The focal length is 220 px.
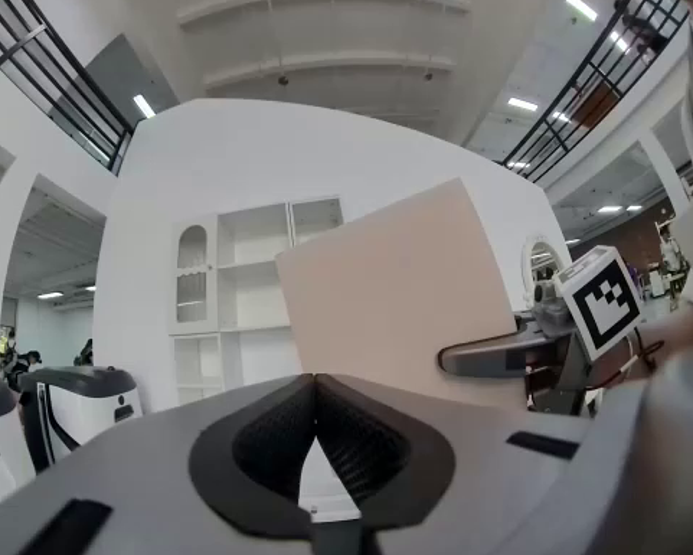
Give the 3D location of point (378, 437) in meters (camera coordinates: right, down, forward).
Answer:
(0.012, 0.057, 0.068)

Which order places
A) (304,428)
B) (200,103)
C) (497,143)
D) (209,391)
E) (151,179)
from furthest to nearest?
(497,143)
(200,103)
(151,179)
(209,391)
(304,428)

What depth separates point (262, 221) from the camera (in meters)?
1.139

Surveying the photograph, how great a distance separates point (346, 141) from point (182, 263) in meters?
1.381

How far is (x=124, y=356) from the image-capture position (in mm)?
963

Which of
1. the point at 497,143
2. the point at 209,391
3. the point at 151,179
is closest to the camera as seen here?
the point at 209,391

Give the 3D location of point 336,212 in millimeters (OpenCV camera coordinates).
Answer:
(-53, -367, 1195)

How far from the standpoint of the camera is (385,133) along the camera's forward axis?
152.2 cm

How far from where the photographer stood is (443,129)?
11.555 feet

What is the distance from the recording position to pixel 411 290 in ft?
0.711

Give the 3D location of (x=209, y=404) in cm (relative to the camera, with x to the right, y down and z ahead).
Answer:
(-5.3, 5.2, 7.0)

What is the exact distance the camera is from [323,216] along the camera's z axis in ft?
3.974

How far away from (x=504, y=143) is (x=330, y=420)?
5.373m

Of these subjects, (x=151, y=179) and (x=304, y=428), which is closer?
(x=304, y=428)

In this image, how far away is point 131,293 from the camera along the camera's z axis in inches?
41.48

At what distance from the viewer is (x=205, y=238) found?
3.197 feet

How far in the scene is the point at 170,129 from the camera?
1406 mm

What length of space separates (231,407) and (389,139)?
1864 mm

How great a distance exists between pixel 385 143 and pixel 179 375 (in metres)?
1.985

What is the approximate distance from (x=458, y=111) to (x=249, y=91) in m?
3.591

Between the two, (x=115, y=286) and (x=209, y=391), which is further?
(x=115, y=286)

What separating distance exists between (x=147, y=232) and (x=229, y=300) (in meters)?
0.918

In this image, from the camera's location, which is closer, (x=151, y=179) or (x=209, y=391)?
(x=209, y=391)
